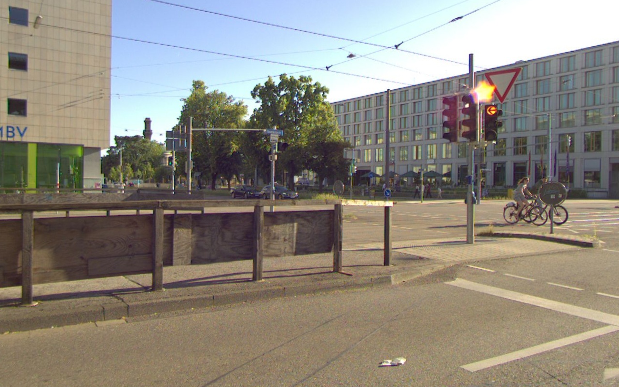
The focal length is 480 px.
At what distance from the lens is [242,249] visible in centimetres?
640

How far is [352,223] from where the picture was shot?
54.1 ft

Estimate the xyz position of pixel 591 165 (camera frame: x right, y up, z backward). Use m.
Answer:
(43.68, 4.32, -79.85)

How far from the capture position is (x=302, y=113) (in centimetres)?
6344

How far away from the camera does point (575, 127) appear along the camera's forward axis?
81661 mm

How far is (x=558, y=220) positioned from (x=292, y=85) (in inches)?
1972

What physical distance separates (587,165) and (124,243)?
8786 centimetres

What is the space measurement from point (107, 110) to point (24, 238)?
3602cm

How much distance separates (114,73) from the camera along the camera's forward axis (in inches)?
1479

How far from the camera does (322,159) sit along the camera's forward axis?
61.2 m

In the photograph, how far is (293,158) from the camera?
6288 centimetres

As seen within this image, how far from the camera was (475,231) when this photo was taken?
14380mm

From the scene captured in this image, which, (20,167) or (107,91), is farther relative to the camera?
(107,91)

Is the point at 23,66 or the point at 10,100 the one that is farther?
the point at 10,100

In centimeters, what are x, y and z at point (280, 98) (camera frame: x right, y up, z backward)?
(-405, 1237, -6366)

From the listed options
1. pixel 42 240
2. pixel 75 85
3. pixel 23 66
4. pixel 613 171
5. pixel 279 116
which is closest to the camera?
pixel 42 240

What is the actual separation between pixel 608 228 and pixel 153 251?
1583 centimetres

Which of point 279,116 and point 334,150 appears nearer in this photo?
point 334,150

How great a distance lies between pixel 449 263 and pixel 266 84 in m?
58.7

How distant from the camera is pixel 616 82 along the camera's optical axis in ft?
253

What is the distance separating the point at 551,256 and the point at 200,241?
737cm

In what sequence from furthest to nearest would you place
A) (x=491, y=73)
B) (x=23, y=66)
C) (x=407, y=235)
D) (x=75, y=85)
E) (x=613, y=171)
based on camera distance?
(x=613, y=171) → (x=75, y=85) → (x=23, y=66) → (x=407, y=235) → (x=491, y=73)

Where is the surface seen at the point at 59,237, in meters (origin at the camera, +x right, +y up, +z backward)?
(-2.75, -0.47, -4.97)
